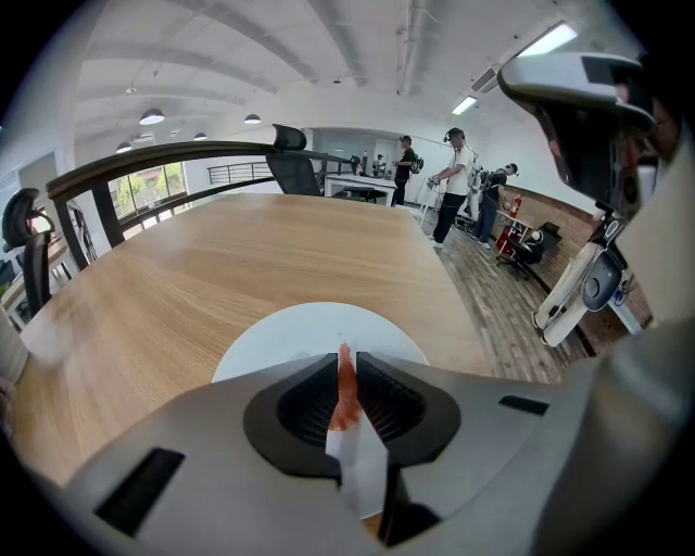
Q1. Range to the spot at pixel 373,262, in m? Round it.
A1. 0.26 metres.

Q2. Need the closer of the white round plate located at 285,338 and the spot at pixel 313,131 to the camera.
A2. The white round plate located at 285,338 sits closer.

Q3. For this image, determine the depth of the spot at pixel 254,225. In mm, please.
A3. Maybe 345 millimetres.

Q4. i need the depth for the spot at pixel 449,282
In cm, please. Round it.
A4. It's roughly 23 centimetres from the lens.

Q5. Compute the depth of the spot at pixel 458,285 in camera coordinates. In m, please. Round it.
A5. Maybe 1.55 metres.

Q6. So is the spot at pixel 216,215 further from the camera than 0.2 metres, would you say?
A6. Yes.

